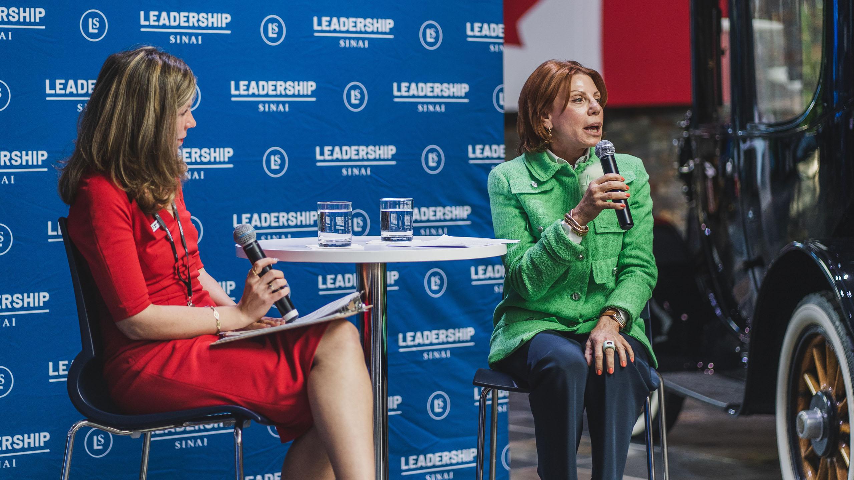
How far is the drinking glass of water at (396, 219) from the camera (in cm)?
434.8
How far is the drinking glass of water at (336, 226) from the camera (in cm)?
425.8
